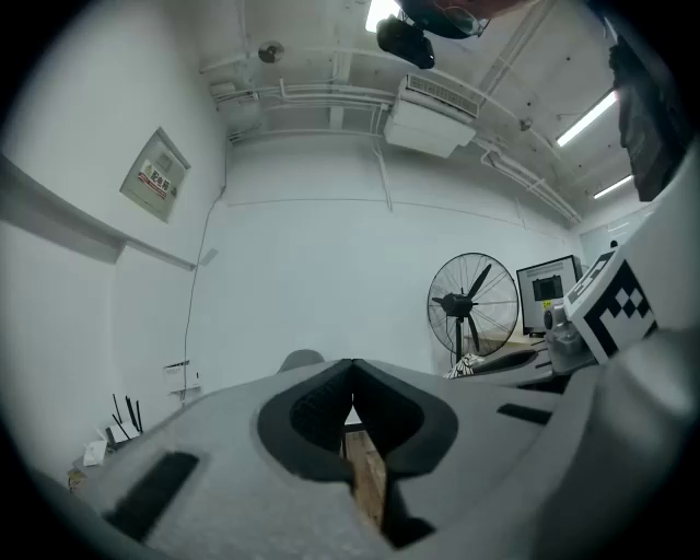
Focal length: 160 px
Comparing the spot at x=485, y=256 with the spot at x=423, y=248, the object at greater depth is the spot at x=423, y=248.
When the spot at x=469, y=175 and the spot at x=403, y=243 are compared by distance to the camera, the closer is the spot at x=403, y=243.
The camera sees the spot at x=331, y=288 at a depth of one hundred forty centimetres.
